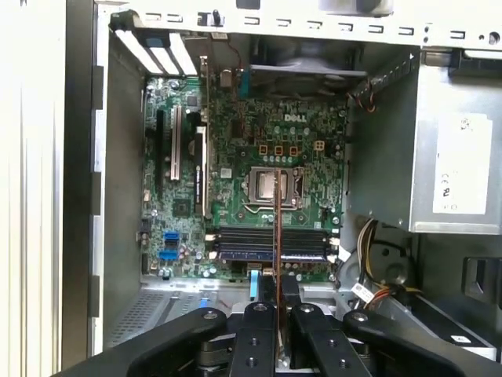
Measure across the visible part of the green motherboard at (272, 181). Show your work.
Real size ≈ 24.3 cm
Edges: (144, 175), (342, 185)
Size in pixels = √((342 - 144)² + (185 - 175)²) = 198 px
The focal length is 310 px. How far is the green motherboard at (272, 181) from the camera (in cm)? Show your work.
Depth = focal length × real size / size in pixels = 310 × 24.3 / 198 = 38.0 cm
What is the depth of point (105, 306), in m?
0.287
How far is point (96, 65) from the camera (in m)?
0.220
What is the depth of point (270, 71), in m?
0.238
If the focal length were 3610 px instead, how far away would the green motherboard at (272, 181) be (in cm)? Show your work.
Depth = focal length × real size / size in pixels = 3610 × 24.3 / 198 = 443.0 cm
